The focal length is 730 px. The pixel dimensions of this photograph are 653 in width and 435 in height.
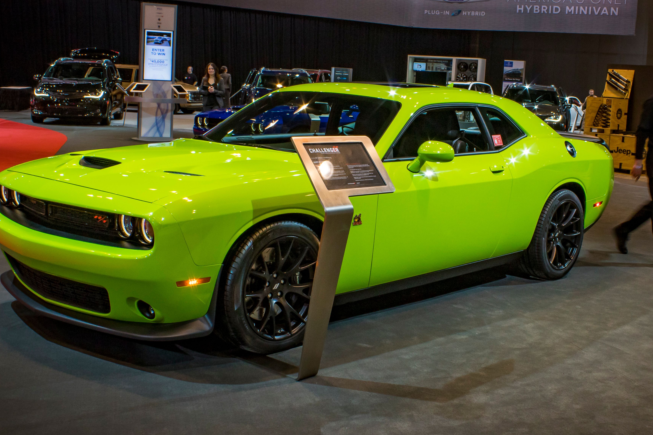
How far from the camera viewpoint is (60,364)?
3579 mm

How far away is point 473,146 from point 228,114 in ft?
26.5

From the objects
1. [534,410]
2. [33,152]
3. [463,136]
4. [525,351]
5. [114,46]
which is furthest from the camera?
[114,46]

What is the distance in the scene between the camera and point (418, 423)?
10.3 ft

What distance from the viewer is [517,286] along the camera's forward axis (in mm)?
5321

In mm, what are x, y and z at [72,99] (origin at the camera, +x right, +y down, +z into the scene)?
(-5601, -2613, 16447)

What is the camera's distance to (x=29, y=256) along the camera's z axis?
3621 millimetres

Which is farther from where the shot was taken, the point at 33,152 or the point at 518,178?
the point at 33,152

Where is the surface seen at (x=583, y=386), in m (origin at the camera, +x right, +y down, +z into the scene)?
(1.27, 0.84, 3.57)

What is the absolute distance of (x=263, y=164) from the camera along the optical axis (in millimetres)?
3873

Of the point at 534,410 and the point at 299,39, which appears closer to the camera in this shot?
the point at 534,410

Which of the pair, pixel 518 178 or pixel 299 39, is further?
pixel 299 39

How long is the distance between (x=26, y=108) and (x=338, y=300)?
2043cm

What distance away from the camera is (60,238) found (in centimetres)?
352

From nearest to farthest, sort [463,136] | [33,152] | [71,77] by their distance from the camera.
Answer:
[463,136]
[33,152]
[71,77]

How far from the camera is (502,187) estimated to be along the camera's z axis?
4.74m

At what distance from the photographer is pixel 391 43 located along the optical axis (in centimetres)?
2972

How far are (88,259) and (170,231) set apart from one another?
418 mm

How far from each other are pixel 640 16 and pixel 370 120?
24.1 meters

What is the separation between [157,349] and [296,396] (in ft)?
2.93

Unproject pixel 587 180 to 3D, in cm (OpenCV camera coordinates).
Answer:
(203, -29, 557)

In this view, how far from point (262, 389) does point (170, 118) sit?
11.7 m

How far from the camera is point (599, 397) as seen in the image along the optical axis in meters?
3.45
